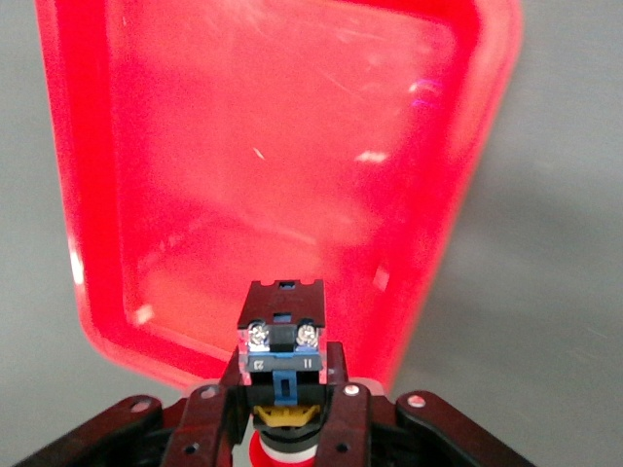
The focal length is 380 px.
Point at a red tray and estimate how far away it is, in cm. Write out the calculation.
Pixel: (245, 141)
Endpoints: (62, 193), (463, 193)
Size in pixels = 463 - 62 = 401 px
Real size ~ 27.4 cm
Distance = focal length * real size / size in pixels = 380 * 27.4 / 401 = 26.0 cm
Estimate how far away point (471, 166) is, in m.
0.215
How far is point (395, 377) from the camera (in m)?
0.290
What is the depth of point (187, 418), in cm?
10.5
